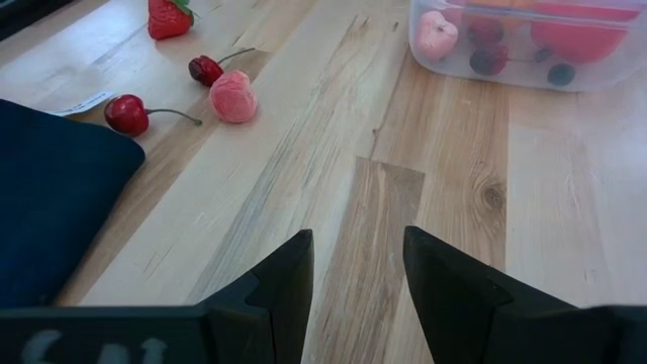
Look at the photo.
**A vertical line sweeps across the photo from right to left. Which does it reach last, the pink ball at pixel 233,96 or the red cherry at pixel 124,111?**
The red cherry

**Would the left-right distance between the pink ball at pixel 233,96 and the red cherry at pixel 124,111 start shrinking if the pink ball at pixel 233,96 rolled toward the right of the picture?**
No

